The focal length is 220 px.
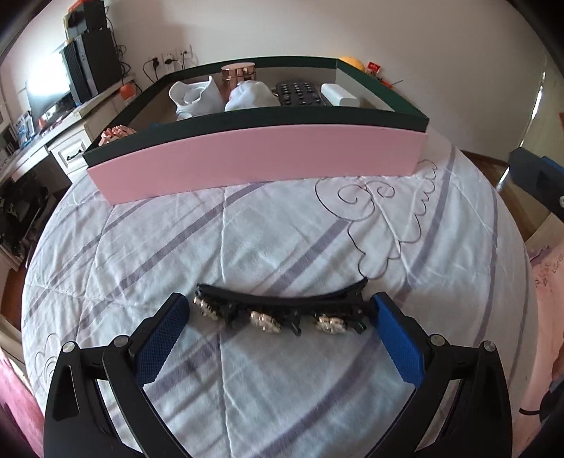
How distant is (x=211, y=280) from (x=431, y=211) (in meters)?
0.156

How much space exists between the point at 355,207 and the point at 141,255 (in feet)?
0.461

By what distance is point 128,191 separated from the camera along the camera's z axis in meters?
0.147

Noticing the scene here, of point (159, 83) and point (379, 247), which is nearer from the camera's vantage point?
point (379, 247)

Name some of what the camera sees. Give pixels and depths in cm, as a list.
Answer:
- pink box [253, 158]: 14.2 cm
- black remote [299, 93]: 18.0 cm
- copper jar [238, 74]: 21.7 cm
- long black hair clip [282, 310]: 9.2 cm
- white charger [340, 94]: 16.4 cm

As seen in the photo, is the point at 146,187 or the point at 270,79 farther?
the point at 270,79

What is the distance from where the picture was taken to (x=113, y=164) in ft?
0.410

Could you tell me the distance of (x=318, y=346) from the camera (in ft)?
0.288

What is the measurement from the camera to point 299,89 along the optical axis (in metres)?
0.188

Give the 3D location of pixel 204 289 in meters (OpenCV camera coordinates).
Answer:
(-0.035, 0.027, 0.098)

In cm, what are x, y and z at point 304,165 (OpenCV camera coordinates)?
(1.9, -4.8, 14.9)

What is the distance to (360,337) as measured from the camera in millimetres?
88

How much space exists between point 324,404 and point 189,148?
16.3 cm

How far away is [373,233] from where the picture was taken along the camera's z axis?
122 millimetres

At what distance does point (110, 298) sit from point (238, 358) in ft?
0.284

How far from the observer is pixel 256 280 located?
0.357 ft

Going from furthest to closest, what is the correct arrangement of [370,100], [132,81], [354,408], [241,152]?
[132,81] → [370,100] → [241,152] → [354,408]

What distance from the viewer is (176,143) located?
12.5 cm
